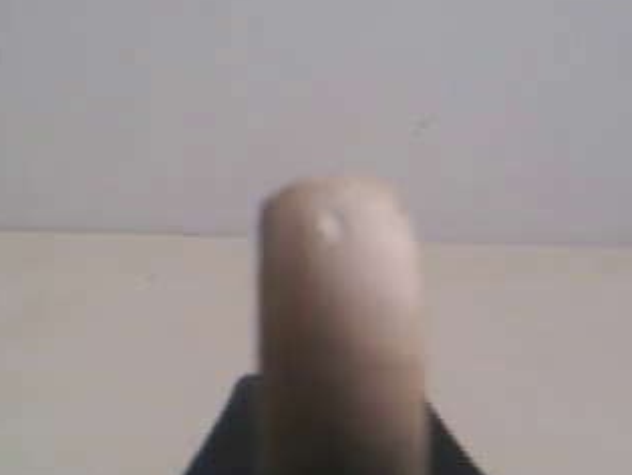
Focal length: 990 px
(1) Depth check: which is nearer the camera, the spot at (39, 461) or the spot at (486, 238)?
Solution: spot at (39, 461)
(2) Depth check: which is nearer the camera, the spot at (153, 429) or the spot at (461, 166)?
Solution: spot at (153, 429)
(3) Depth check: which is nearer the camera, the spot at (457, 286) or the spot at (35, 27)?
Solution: spot at (35, 27)
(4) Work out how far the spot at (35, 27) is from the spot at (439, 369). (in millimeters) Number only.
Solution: 276
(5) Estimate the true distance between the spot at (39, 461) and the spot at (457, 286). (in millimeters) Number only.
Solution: 272
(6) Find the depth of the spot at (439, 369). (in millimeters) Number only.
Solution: 520
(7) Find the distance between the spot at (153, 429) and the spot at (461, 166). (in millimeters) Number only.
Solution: 257
